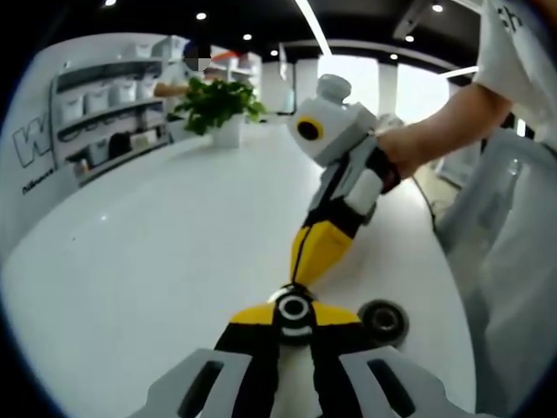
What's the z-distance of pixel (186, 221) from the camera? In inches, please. Relative to the camera, pixel (186, 221) sits at a depth of 10.1 in.
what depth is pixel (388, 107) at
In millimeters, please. The estimated depth of pixel (388, 107) from the camera is 4029 mm.
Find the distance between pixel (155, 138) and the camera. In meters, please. From the lens, pixel (155, 138) is about 2.035 m away.
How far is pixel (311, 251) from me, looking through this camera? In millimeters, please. In this image, the depth of pixel (311, 251) is roughly 130 mm.
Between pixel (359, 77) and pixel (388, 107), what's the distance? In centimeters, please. Pixel (359, 77) and pixel (388, 107) sit about 108.4 cm from each other.
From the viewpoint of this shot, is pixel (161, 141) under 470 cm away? Yes
